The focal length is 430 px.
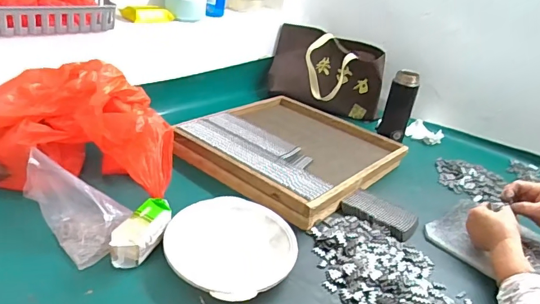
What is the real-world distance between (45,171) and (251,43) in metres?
0.77

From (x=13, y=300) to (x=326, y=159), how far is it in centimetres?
62.8

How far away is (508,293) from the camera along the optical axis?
23.85 inches

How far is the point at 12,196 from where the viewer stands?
772mm

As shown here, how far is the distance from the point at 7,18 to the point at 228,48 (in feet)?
1.91

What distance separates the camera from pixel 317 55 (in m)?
1.20

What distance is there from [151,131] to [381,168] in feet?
1.53

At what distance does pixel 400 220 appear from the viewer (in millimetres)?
779

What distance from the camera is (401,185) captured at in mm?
946

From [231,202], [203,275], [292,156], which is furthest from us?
[292,156]

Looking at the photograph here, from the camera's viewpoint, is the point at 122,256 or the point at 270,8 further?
the point at 270,8

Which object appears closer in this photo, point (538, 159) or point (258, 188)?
point (258, 188)

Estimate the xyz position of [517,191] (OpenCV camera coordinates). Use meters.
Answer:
(0.448, 0.072, 0.774)

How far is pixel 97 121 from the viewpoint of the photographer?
736 millimetres

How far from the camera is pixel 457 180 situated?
0.98 meters

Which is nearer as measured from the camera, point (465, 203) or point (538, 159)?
point (465, 203)

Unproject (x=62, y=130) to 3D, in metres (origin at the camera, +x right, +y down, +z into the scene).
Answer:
(-0.361, -0.037, 0.755)

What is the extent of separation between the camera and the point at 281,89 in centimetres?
126.3

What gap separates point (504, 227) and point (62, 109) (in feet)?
2.48

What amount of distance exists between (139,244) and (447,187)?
0.68 m

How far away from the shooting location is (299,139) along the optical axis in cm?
102.1

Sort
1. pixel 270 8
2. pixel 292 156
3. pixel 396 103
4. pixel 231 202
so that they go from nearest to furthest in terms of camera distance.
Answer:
pixel 231 202 < pixel 292 156 < pixel 396 103 < pixel 270 8

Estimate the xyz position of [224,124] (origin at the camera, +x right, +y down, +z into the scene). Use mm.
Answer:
(-102, -62, 985)
